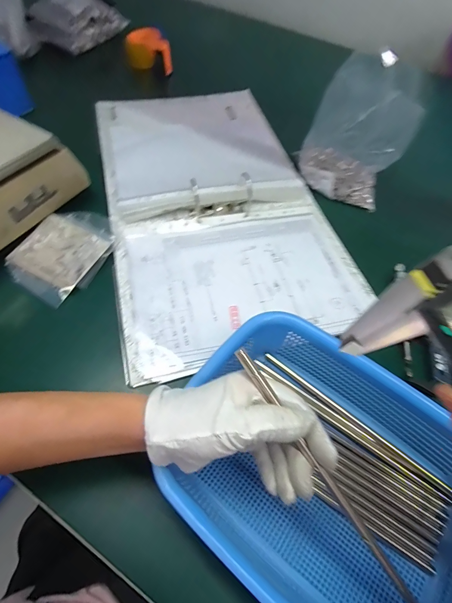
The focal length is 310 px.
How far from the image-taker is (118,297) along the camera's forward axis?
1.344 ft

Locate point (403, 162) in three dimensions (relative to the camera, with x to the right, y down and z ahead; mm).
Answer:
(596, -467, 1031)

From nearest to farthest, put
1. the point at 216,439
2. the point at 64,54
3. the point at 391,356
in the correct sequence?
1. the point at 216,439
2. the point at 391,356
3. the point at 64,54

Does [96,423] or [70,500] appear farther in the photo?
[70,500]

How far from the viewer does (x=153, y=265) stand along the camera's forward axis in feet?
1.435

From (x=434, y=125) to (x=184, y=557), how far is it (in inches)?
48.02

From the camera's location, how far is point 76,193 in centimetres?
47.8

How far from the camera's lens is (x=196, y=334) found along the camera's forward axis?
38.0cm

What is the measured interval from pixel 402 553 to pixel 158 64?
953mm

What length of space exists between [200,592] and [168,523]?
2.56 inches

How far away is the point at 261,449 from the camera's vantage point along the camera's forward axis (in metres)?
0.238

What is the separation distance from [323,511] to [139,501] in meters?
0.189

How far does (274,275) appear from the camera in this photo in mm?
439

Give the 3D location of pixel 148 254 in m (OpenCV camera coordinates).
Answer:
(-0.113, -0.068, 0.447)

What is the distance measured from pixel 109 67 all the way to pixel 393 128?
0.800 metres

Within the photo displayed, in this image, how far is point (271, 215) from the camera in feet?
1.650

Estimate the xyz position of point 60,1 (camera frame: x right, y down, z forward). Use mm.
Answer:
(-388, -700, 719)

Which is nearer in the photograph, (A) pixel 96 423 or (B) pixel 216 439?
(B) pixel 216 439

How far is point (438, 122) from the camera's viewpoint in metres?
0.930

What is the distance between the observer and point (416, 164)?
1005mm

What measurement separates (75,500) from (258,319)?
26.1 cm

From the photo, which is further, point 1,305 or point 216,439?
point 1,305

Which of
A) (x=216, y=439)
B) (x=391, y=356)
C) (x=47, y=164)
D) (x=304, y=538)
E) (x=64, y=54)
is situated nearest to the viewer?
(x=216, y=439)
